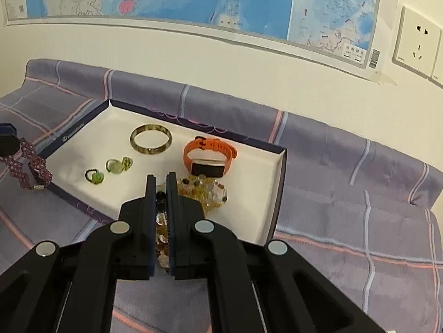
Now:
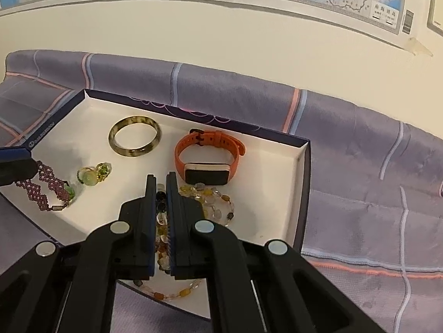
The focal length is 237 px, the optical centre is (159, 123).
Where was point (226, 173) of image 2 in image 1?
[222, 169]
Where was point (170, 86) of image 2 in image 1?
[179, 103]
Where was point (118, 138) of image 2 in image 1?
[137, 139]
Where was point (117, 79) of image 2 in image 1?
[135, 93]
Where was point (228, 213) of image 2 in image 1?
[223, 197]
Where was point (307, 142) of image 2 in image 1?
[284, 149]
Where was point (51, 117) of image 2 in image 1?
[82, 119]
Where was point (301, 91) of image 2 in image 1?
[283, 112]
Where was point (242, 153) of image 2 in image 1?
[234, 156]
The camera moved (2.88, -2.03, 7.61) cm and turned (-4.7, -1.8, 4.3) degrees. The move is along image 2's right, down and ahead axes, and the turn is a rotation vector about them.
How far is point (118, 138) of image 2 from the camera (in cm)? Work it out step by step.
In image 1: (137, 139)
Lens distortion: small
Corrected for the turn = (137, 139) rotated by (4.7, 1.8, -4.3) degrees = (145, 121)
Disparity in x = 145 - 118 = 27 px
Pixels from centre = 145 - 159 = -14 px
Depth = (focal length * move right - pixels from centre * move ahead) / disparity = (237 * 2.88 - (-14) * 7.61) / 27 = (682.56 - (-106.54)) / 27 = 789.1 / 27 = 29.2 cm
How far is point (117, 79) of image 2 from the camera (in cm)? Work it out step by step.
In image 1: (135, 93)
Lens distortion: small
Corrected for the turn = (135, 93) rotated by (4.7, 1.8, -4.3) degrees = (139, 75)
Disparity in x = 139 - 117 = 22 px
Pixels from centre = 139 - 159 = -20 px
Depth = (focal length * move right - pixels from centre * move ahead) / disparity = (237 * 2.88 - (-20) * 7.61) / 22 = (682.56 - (-152.2)) / 22 = 834.76 / 22 = 37.9 cm
